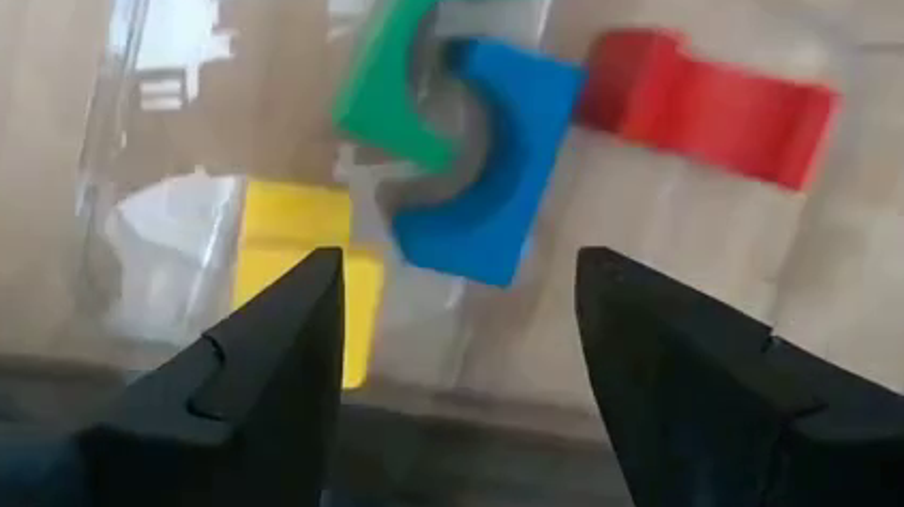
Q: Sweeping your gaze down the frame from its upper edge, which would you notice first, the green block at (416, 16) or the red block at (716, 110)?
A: the green block
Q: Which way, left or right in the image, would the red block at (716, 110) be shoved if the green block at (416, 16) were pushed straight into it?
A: right
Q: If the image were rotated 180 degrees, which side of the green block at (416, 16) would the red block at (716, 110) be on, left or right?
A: left
